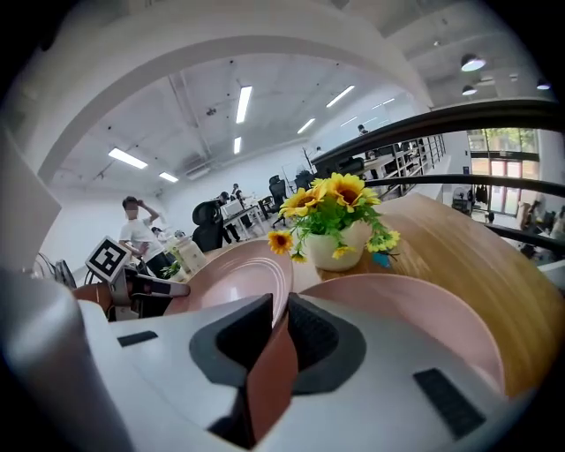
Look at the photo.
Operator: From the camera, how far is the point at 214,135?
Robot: 366 centimetres
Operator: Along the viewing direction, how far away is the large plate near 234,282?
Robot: 20 centimetres
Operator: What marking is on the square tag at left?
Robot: It has a black and white blocky square pattern.
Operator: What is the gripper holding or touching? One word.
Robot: Plate
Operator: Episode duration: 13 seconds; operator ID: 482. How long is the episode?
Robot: 13 seconds
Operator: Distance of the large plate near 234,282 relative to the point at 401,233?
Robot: 35 centimetres
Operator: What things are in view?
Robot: Flowers in a pot, pink plates, table, chairs, people, ceiling lights
